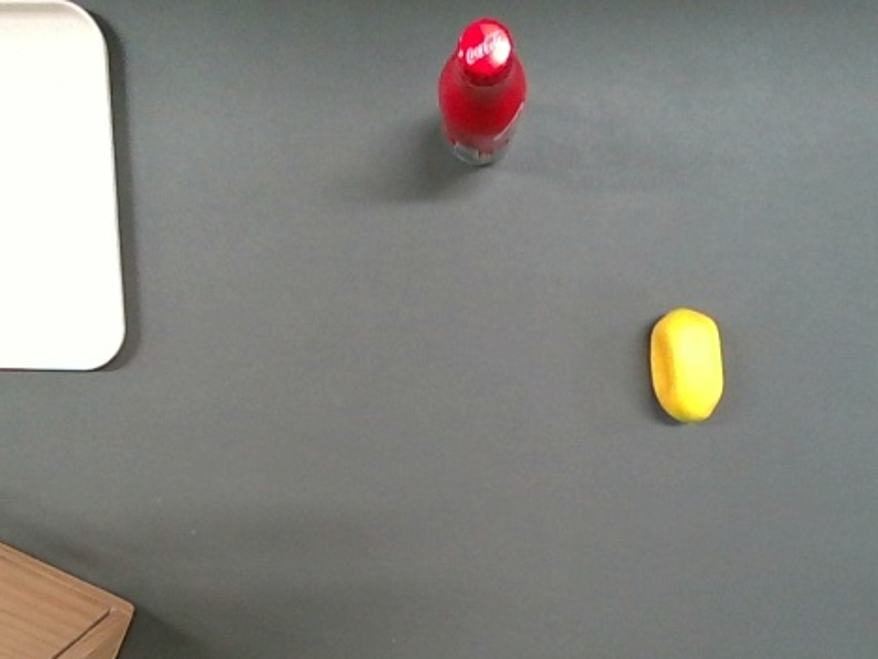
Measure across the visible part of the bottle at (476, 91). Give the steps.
Actual size ≈ 4.9 cm
Endpoints: (439, 91), (526, 91)
Size in pixels = 526 − 439 = 87 px
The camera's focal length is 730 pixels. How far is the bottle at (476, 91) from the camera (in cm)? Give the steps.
Distance = focal length × actual size / size in pixels = 730 × 4.9 / 87 = 41.1 cm
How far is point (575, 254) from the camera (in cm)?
54.1
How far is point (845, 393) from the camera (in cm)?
55.6
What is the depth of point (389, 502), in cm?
58.3
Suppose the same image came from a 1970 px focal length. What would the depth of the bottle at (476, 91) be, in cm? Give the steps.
Distance = focal length × actual size / size in pixels = 1970 × 4.9 / 87 = 111.0 cm
